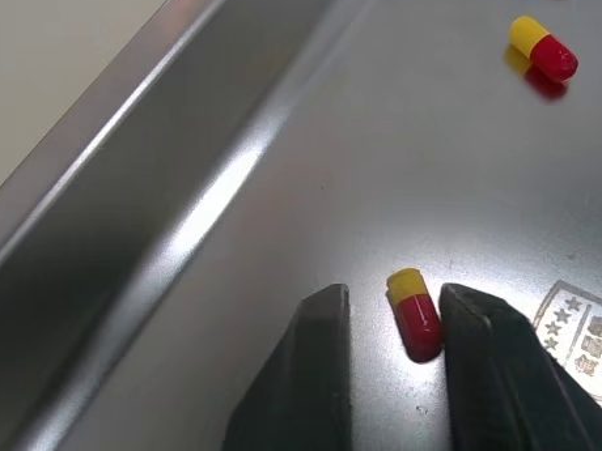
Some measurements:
<question>What depth would a depth sensor at the camera report for the red-yellow capsule seen at x=415, y=315, in cm?</question>
<answer>9.8 centimeters</answer>
